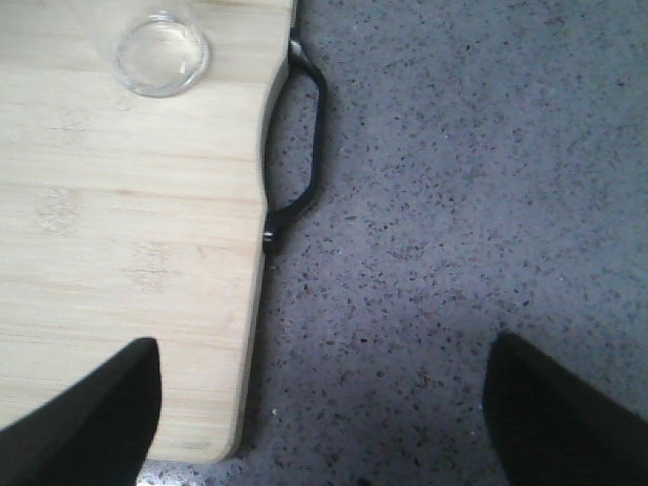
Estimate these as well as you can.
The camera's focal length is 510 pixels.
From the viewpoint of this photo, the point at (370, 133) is 9.7 in away.
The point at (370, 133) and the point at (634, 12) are 6.4 in apart.
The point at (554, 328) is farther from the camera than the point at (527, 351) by 4.2 in.
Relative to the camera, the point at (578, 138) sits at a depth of 9.6 in.
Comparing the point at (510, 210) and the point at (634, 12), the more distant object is the point at (634, 12).
